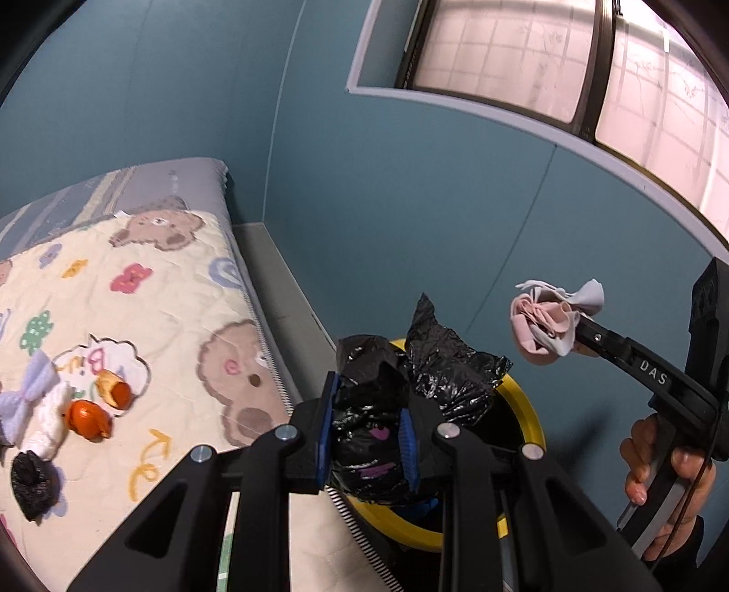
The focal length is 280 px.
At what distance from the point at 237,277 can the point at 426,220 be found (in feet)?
1.27

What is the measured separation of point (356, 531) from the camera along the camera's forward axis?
7.78 inches

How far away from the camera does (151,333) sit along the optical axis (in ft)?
0.98

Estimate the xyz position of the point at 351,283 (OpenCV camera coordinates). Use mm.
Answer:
(-39, -79, 860)

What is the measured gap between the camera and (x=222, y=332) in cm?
33.6

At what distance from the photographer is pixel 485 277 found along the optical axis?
1.514 feet

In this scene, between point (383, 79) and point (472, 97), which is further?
point (383, 79)

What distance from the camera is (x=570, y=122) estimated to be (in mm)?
363

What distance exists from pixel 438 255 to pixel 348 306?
41.9cm

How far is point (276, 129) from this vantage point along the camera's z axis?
1263mm

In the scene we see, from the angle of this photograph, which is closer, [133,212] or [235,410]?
[235,410]

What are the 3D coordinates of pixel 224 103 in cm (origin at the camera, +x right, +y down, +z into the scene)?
(-74.3, -109.5, 104.3)

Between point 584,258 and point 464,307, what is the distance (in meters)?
0.25

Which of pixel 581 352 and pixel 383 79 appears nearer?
pixel 581 352

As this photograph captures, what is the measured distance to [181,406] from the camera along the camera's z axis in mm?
243

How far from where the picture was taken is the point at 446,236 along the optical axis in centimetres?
52.0

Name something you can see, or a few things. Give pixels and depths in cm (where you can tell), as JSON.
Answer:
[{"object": "cartoon-bear bed quilt", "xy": [182, 292], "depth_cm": 36.5}, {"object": "crinkly black plastic bin liner", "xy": [438, 364], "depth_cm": 13.5}, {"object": "white-and-lilac cloth wad", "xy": [51, 422]}, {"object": "round yellow-rimmed bin", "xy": [531, 410], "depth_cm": 31.6}, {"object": "black frilly scrap", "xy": [32, 485]}]

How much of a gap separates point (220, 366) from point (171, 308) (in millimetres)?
136
